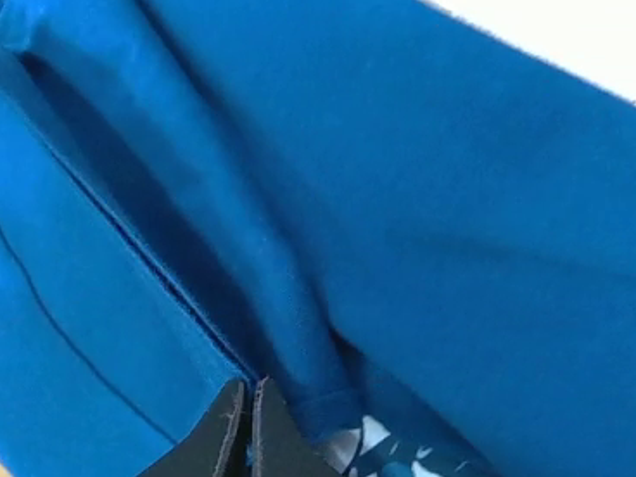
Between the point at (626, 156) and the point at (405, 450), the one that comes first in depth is the point at (626, 156).
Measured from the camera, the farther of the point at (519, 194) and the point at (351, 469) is the point at (351, 469).
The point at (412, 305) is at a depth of 0.163 metres.
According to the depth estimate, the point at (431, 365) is 0.158 metres from the camera.
